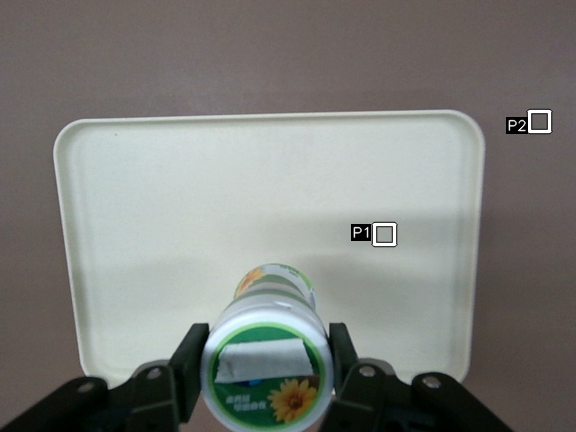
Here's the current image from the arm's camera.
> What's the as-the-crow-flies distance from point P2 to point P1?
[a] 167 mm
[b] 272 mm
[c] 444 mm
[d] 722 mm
[a]
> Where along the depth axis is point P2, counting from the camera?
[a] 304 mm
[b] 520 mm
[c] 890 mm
[a]
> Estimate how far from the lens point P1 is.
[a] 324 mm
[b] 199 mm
[a]
